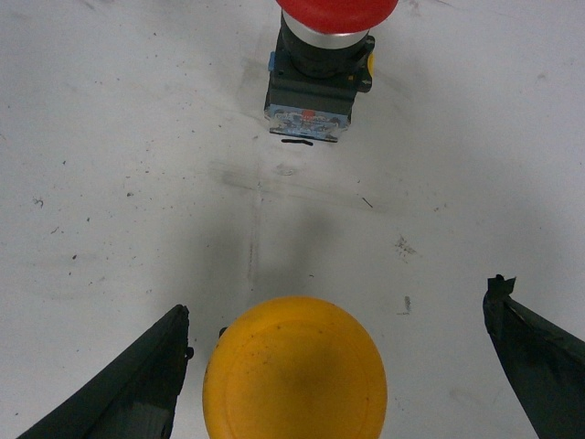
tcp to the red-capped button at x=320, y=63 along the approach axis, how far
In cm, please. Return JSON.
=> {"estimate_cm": 5.8}
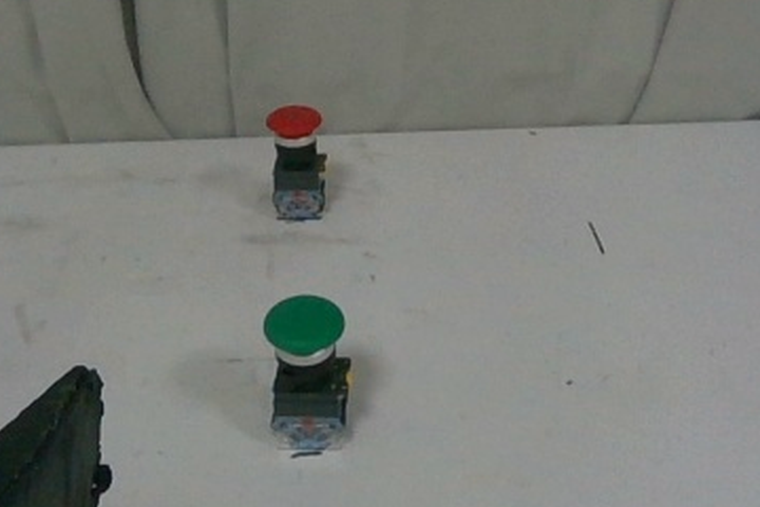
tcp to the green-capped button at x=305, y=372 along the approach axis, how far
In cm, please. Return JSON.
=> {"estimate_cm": 22.0}
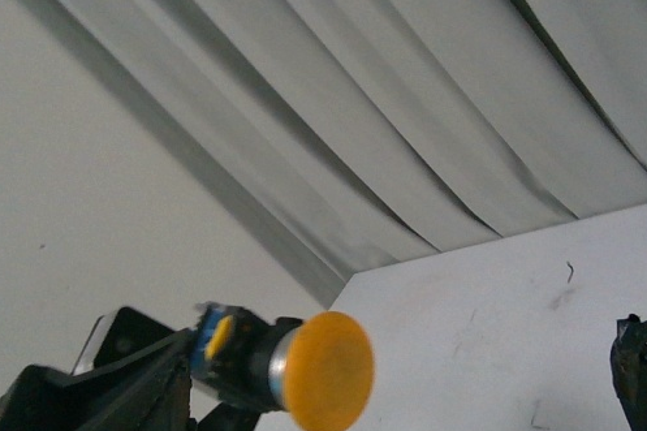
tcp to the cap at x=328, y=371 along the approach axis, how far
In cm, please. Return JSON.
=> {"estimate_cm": 4.6}
